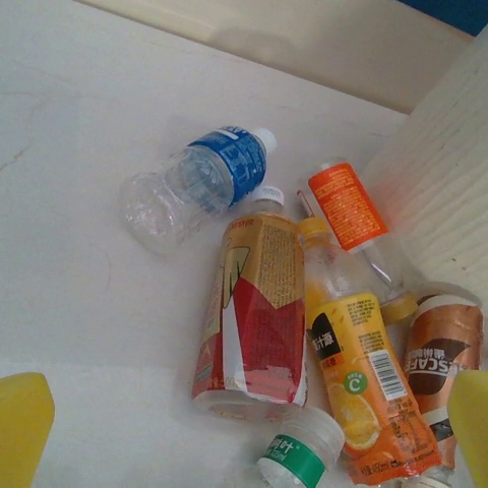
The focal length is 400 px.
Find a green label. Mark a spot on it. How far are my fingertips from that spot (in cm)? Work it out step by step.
Where the fingertips would meet: at (250, 392), depth ~ 9.4 cm
Green label: at (287, 451), depth ~ 24.5 cm
Forward = object depth - fingertip depth = 24.5 - 9.4 = 15.1 cm
Right of the fingertips ~ 2.5 cm
Down from the fingertips ~ 9.4 cm
Straight-line distance = sqrt(forward**2 + right**2 + down**2) = sqrt(15.1**2 + 2.5**2 + 9.4**2) = 18.0 cm
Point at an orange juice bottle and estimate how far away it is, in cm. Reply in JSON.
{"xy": [390, 444], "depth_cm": 25.7}
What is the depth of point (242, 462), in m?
0.269
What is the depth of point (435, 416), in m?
0.300
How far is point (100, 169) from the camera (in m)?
0.342
